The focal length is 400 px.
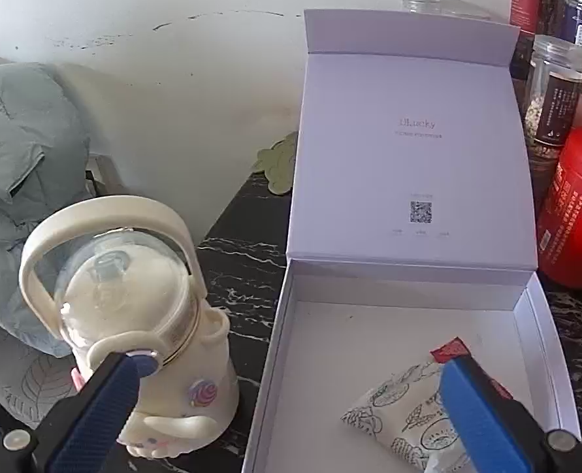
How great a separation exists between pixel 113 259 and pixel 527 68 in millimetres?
464

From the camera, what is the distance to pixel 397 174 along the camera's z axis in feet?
1.145

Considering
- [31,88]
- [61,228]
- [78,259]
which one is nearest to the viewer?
[61,228]

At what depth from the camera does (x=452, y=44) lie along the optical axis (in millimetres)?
362

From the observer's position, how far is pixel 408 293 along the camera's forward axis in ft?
1.148

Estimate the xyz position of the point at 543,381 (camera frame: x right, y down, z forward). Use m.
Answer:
(0.205, 0.117, 0.263)

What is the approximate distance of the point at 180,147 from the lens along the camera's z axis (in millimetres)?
741

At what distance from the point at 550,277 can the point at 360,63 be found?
310mm

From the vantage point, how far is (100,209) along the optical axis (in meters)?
0.167

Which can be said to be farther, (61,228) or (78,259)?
(78,259)

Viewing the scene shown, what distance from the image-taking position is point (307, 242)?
343mm

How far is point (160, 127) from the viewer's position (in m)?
0.723

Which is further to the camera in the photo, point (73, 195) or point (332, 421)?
point (73, 195)

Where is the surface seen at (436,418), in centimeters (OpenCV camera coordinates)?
(9.7, 12.2, 23.7)

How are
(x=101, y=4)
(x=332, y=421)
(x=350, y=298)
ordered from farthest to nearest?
(x=101, y=4)
(x=350, y=298)
(x=332, y=421)

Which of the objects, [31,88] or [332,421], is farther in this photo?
[31,88]

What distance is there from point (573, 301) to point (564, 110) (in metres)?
0.199

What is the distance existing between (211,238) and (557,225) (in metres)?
0.381

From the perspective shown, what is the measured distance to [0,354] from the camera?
584 millimetres

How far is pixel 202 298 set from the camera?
0.727 ft

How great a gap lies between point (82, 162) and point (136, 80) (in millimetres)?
226

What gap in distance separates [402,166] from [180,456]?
0.310 m

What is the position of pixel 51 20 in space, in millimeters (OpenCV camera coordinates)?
(-492, -444, 627)
